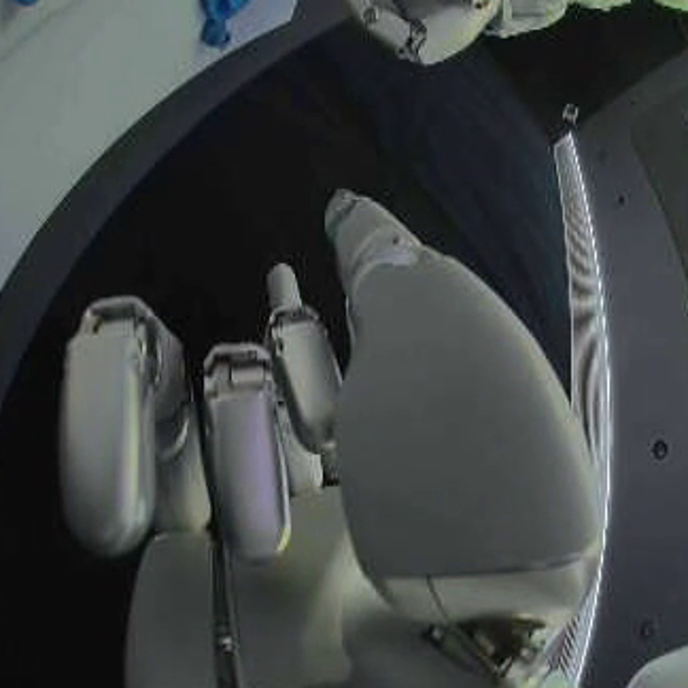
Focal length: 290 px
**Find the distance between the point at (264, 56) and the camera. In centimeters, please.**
Approx. 30.5 centimeters.

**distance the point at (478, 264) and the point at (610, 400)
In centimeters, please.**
Approx. 111.5 centimeters.

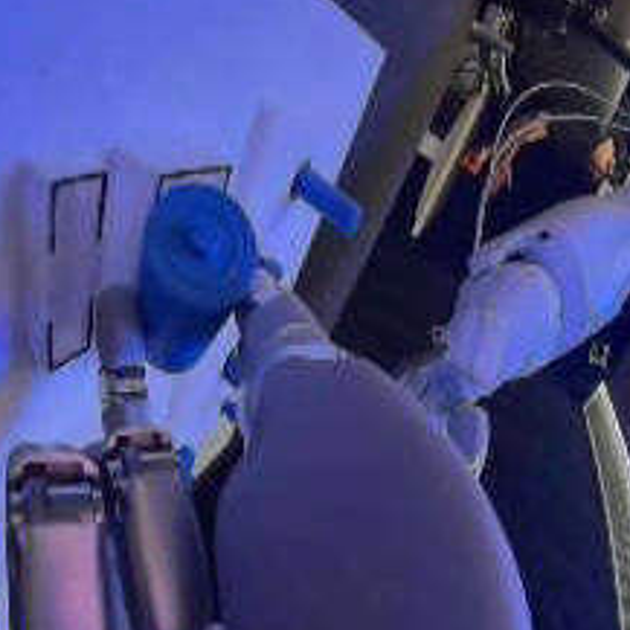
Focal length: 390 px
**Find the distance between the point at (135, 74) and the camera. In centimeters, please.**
Approx. 10.5 centimeters.

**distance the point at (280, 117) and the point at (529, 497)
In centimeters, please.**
Approx. 181.0 centimeters.

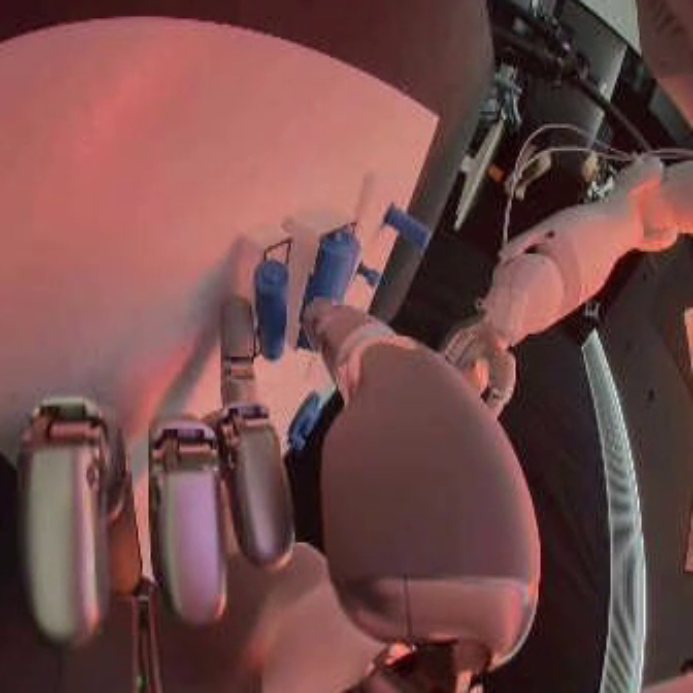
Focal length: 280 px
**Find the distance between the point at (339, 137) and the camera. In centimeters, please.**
Approx. 14.1 centimeters.

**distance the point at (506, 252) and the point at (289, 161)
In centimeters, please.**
Approx. 40.9 centimeters.

